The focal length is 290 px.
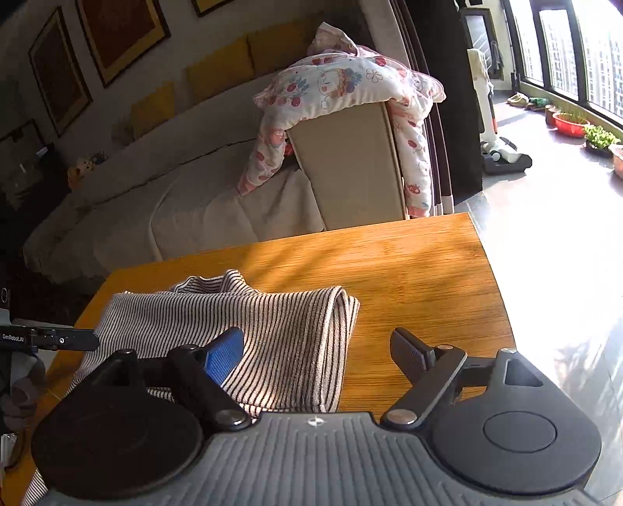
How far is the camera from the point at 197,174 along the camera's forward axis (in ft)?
3.372

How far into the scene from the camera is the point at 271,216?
0.786 m

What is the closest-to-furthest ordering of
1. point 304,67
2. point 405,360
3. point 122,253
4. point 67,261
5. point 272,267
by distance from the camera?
point 405,360
point 272,267
point 304,67
point 122,253
point 67,261

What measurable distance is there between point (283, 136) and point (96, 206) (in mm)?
1970

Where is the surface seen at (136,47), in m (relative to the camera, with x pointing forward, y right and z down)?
(1.170, -1.125, -1.356)

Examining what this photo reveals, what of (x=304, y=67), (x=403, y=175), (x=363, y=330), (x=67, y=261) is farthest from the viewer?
(x=67, y=261)

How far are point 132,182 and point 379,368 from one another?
1.968m

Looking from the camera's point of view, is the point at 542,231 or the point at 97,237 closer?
the point at 542,231

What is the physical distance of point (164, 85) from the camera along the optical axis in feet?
4.405

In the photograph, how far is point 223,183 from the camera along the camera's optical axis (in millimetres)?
870

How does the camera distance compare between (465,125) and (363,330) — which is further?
(465,125)

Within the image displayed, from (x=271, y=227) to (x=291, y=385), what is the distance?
2.228 feet

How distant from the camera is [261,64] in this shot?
1157mm

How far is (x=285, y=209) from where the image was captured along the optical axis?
0.765m

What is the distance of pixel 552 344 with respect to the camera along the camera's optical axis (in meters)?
0.610

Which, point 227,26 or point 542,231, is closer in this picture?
point 542,231

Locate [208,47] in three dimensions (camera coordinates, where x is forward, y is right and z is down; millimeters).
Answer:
(1180, -591, -1180)

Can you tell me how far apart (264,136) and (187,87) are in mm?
1196

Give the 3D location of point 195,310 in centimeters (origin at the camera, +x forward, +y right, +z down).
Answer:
(22.8, -10.2, 4.0)

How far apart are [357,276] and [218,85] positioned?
147.4 cm

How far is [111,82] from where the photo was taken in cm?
133.7

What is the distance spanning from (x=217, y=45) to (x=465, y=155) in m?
1.369

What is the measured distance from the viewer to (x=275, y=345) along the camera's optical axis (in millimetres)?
190
